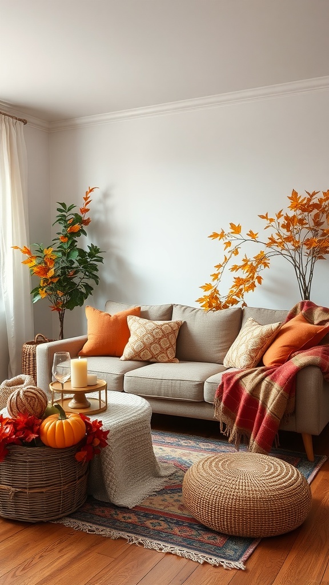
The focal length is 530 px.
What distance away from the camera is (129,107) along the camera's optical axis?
16.3ft

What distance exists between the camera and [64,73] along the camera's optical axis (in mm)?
4098

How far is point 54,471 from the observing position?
7.82ft

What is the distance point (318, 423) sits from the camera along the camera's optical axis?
3.17m

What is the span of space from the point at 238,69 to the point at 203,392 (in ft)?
8.00

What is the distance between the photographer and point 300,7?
3.07m

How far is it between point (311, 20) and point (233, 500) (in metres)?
2.79

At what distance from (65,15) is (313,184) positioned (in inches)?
91.4

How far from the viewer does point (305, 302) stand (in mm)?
3906

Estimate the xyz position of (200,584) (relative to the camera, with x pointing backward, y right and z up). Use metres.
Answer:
(-1.97, 0.13, -1.08)

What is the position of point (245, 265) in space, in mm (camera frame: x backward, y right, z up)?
(-4371, 670, 223)

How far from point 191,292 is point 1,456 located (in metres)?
2.87

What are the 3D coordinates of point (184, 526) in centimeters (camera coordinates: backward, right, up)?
(-239, 9, -105)

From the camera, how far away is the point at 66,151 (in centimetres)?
554

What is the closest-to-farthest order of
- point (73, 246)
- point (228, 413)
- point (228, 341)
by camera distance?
point (228, 413)
point (228, 341)
point (73, 246)

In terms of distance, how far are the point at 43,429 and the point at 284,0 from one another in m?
2.64

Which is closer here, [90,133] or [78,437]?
[78,437]

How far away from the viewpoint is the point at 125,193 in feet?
17.1

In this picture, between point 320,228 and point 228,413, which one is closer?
point 228,413

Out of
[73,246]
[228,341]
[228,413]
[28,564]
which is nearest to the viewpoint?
[28,564]

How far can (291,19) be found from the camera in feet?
10.6

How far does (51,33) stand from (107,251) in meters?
2.33
